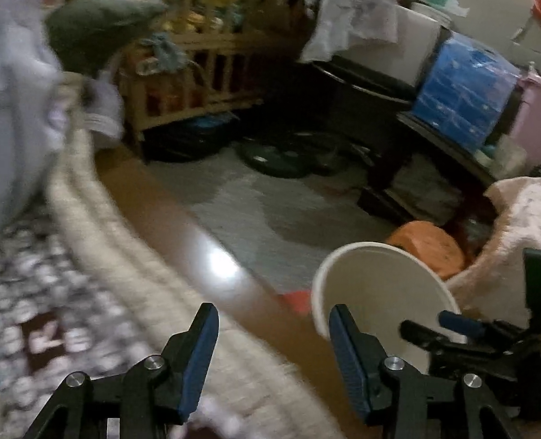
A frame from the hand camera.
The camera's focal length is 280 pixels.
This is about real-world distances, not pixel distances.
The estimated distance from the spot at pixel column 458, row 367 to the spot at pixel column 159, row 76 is 1027 millimeters.
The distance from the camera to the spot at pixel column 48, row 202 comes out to 215 millimeters.
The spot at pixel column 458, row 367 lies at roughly 135 millimeters from the camera.
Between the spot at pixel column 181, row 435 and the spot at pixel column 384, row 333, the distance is 485 millimeters.
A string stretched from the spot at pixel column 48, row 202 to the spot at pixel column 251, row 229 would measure 724 millimeters.
